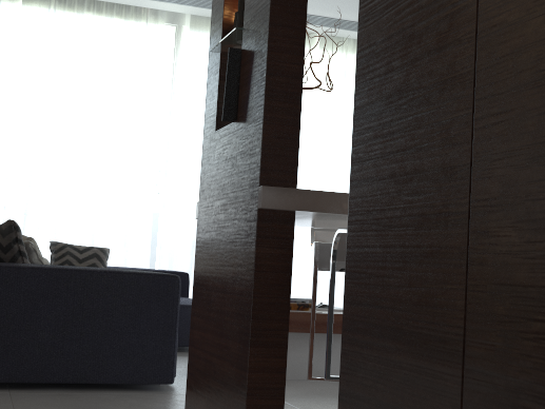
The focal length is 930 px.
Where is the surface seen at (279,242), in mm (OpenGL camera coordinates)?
(21, -104, -2527)

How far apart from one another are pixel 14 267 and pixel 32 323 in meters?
0.24

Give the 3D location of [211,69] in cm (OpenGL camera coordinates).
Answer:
(-21, 46, -319)

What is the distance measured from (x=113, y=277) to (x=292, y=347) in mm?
1131

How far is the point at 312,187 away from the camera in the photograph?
7768 mm

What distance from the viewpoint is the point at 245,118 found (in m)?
2.71

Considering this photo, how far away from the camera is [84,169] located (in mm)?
7302

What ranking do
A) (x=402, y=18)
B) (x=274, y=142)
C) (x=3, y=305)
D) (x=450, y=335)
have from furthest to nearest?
(x=3, y=305), (x=274, y=142), (x=402, y=18), (x=450, y=335)

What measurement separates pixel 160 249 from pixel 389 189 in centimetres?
592

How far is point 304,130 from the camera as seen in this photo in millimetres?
7794

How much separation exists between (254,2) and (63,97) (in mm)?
4845

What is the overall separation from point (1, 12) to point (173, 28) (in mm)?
1336

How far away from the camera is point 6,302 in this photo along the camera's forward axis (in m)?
3.85

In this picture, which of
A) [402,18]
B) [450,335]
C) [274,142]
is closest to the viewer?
[450,335]

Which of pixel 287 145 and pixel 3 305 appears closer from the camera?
pixel 287 145

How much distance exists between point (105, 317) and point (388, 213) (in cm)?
248

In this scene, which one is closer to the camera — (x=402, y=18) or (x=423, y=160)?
(x=423, y=160)

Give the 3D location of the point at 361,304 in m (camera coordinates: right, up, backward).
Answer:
(0.17, -0.19, -1.78)

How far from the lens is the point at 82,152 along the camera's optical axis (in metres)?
7.27

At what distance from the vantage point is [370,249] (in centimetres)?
176

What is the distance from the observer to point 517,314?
1.26 metres

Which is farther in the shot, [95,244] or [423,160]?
[95,244]

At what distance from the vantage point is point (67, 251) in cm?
651
